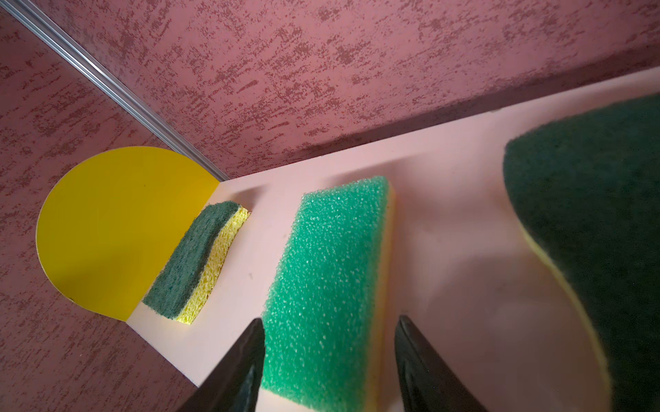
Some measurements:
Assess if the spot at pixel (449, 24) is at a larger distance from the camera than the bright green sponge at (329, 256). Yes.
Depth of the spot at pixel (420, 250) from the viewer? Approximately 12.6 centimetres.
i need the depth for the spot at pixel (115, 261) Approximately 26.8 centimetres.
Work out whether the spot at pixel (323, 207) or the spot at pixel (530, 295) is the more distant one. The spot at pixel (323, 207).
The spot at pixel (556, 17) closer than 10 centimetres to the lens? No.
